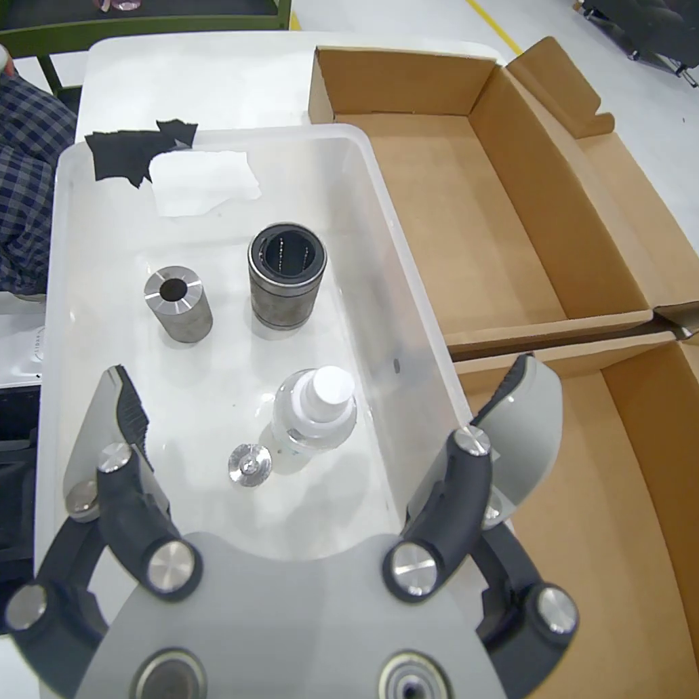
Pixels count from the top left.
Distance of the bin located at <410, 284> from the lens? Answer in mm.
Roughly 181 millimetres
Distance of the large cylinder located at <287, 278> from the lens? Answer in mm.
Roughly 205 millimetres
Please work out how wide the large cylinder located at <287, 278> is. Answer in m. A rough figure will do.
Roughly 0.05 metres
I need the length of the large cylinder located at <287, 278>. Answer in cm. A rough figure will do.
Roughly 8 centimetres
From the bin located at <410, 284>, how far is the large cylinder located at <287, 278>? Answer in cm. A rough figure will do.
Roughly 8 centimetres
